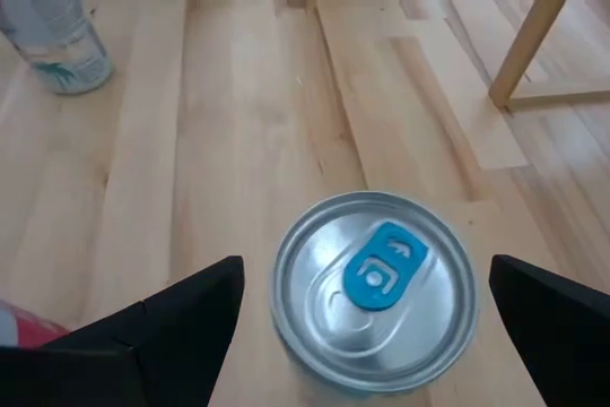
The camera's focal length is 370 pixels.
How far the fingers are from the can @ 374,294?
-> 22 mm
